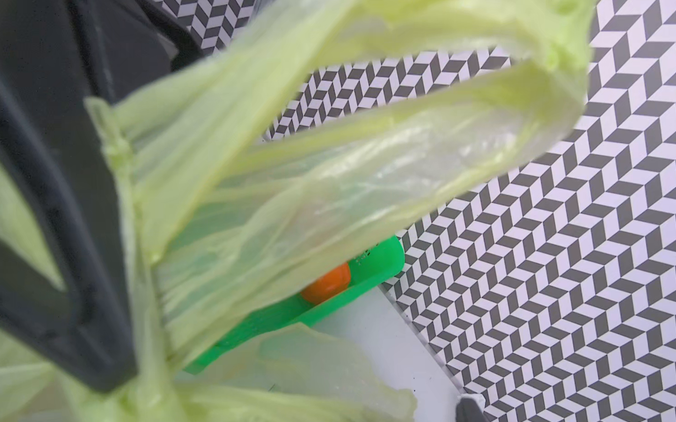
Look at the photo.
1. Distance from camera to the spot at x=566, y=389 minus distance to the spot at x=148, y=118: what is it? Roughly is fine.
Just about 31 centimeters.
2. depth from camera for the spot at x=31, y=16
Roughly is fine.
8 centimeters from the camera.
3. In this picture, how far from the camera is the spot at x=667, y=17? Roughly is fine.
That's 31 centimeters.
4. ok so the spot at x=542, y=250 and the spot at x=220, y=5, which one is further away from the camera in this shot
The more distant is the spot at x=220, y=5.
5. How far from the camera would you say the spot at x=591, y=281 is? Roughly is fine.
I'd estimate 36 centimeters.
